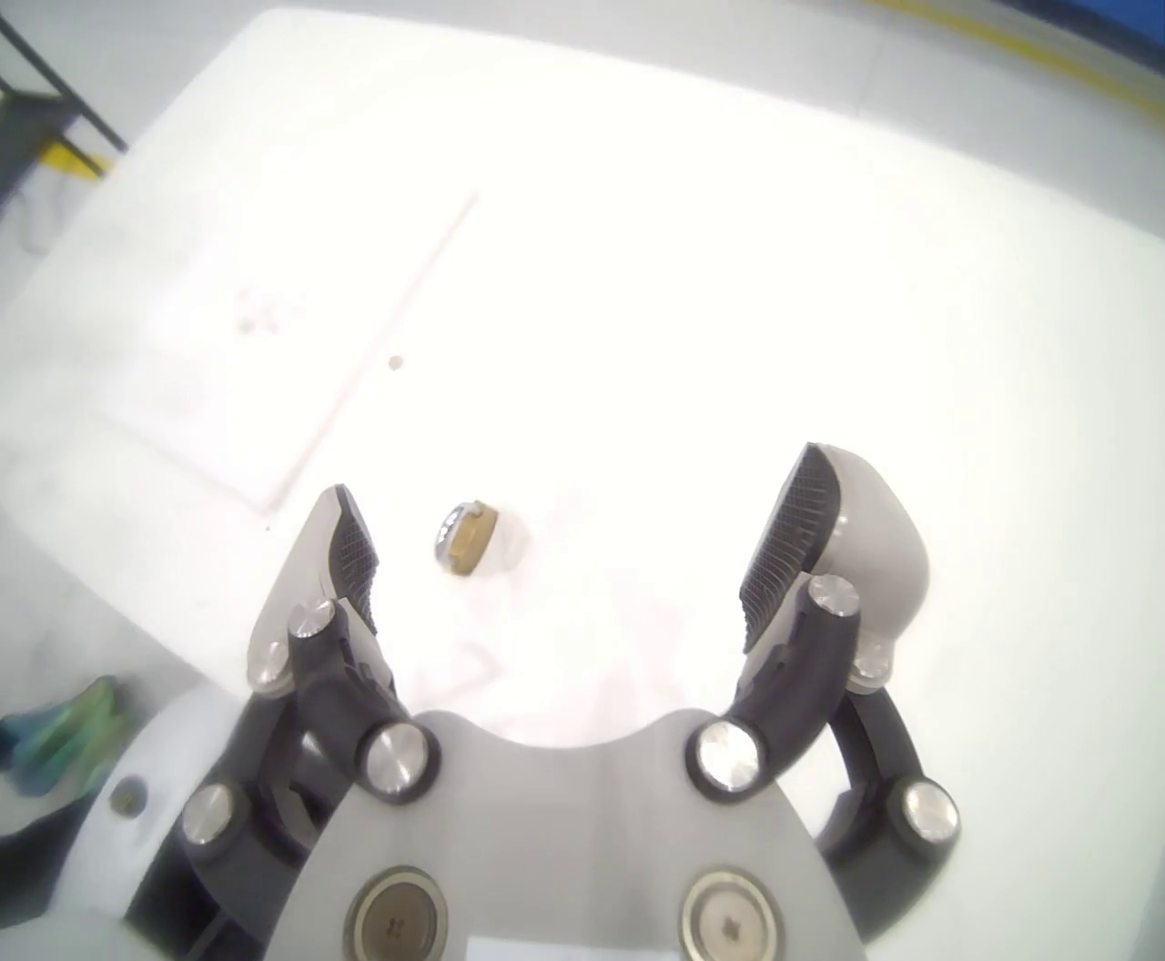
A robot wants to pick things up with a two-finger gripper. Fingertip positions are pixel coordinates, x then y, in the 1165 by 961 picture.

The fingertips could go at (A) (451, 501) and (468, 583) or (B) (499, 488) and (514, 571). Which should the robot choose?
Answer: A

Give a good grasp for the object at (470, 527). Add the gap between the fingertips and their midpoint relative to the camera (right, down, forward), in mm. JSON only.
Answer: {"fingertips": [[439, 524], [490, 552]], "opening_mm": 36, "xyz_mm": [-65, 44, 257]}

